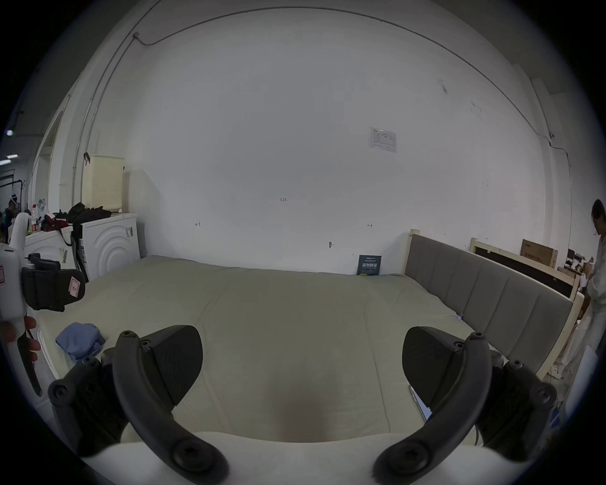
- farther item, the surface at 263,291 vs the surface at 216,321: the surface at 263,291
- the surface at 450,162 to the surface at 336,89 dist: 1110 mm
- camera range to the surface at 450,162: 1088 mm
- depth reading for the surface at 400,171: 1123 mm
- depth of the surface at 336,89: 993 mm
